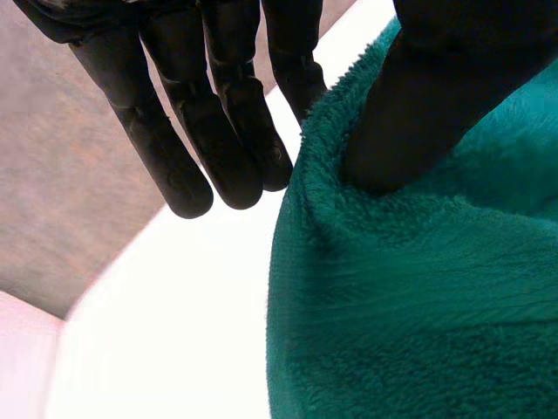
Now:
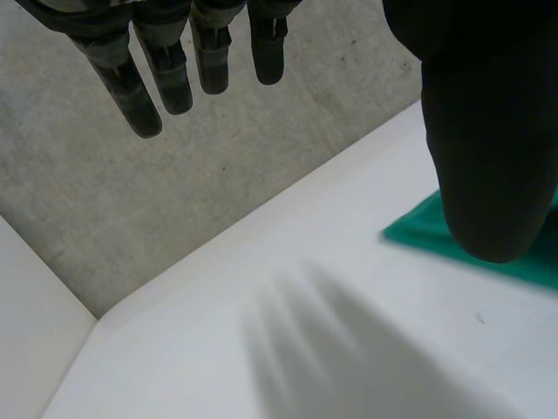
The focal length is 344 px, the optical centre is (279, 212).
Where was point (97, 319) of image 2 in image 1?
[61, 318]
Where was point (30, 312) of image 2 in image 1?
out of view
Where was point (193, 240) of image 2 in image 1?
[141, 213]
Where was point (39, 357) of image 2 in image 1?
[12, 376]
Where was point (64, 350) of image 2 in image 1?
[38, 360]
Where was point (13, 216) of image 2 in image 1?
out of view
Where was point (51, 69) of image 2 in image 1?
out of view
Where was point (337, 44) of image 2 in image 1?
out of view
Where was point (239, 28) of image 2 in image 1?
out of view
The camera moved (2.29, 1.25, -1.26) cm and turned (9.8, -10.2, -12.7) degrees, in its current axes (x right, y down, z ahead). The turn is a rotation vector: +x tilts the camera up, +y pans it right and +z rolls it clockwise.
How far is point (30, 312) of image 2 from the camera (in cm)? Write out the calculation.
Match in image 1: out of view, so can't triangulate
Depth by eye ≈ 49.7 cm
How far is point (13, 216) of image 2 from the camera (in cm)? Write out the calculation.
Match in image 1: out of view, so can't triangulate
Depth by eye ≈ 58.4 cm
